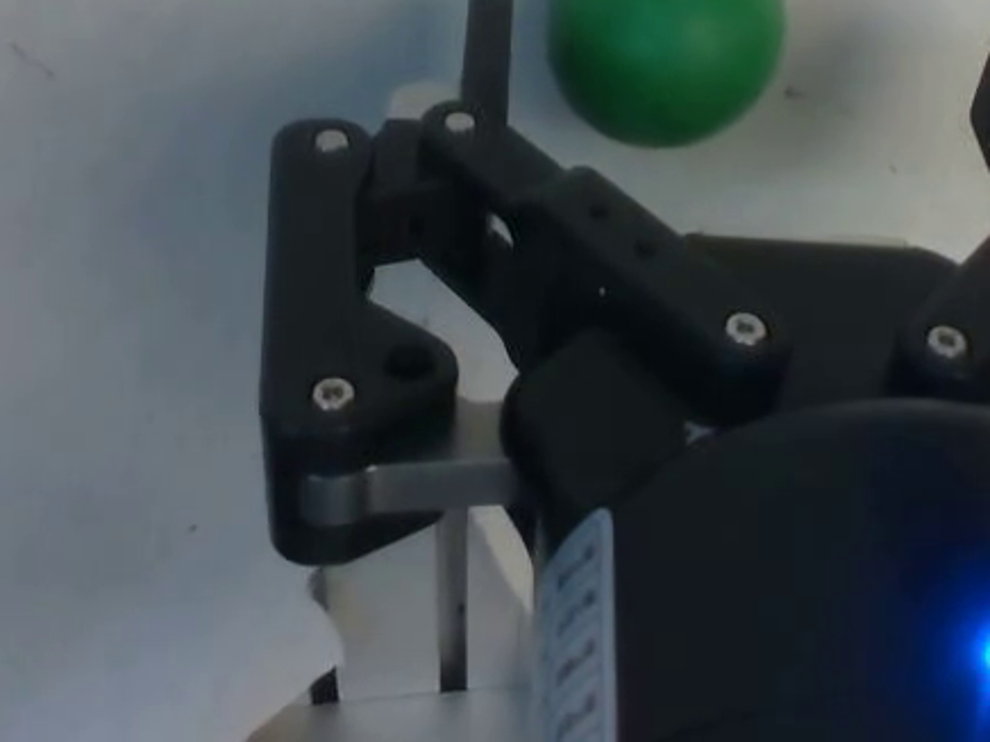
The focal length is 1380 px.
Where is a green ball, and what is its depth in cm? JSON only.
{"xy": [664, 44], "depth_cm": 23.1}
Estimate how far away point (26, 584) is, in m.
0.371
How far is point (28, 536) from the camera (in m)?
0.358
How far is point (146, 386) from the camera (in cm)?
32.7
